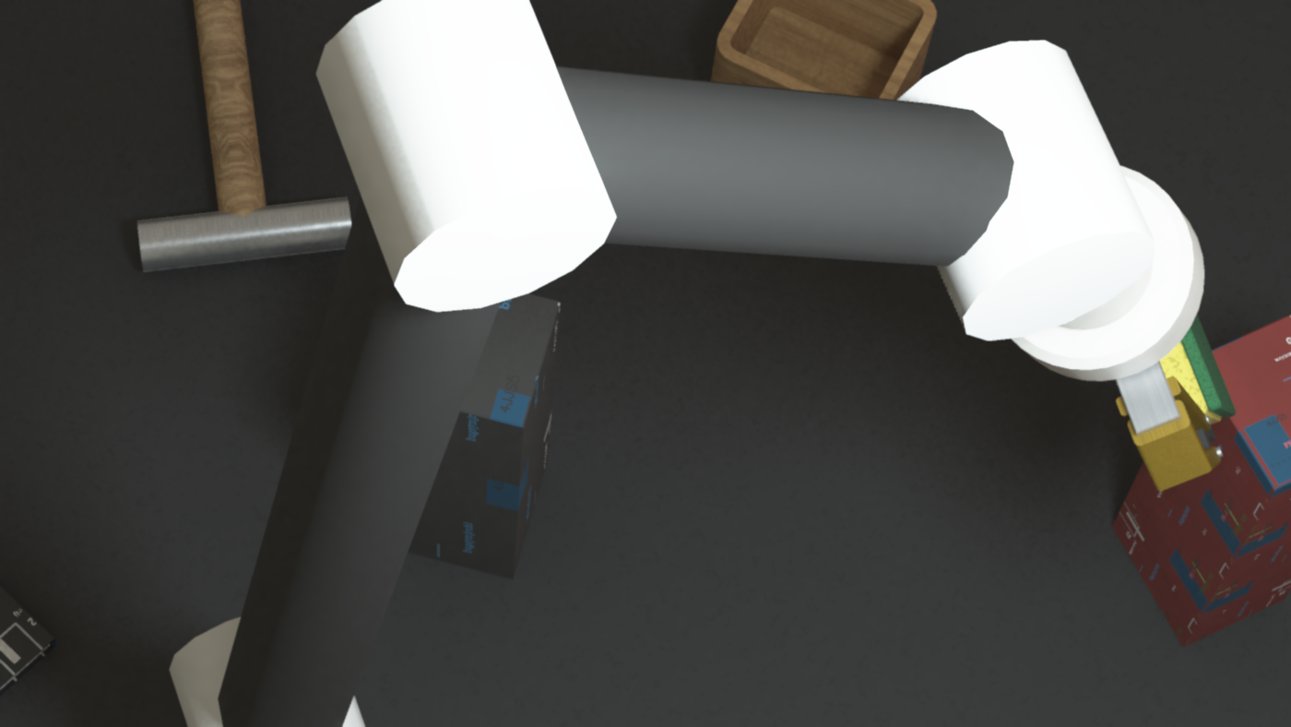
1. What depth does the camera see the box seen at (1229, 511) at in m? Answer in JSON.
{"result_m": 1.62}
2. From where this photo was taken, how far away is the hammer seen at (237, 172) in m? Answer in JSON.
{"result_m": 1.81}
3. From the hammer seen at (237, 172), how far is the box seen at (1229, 511) in m? Answer in JSON.
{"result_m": 0.55}
4. the camera and the point at (349, 79) less than 0.5 metres apart? Answer in JSON.
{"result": false}
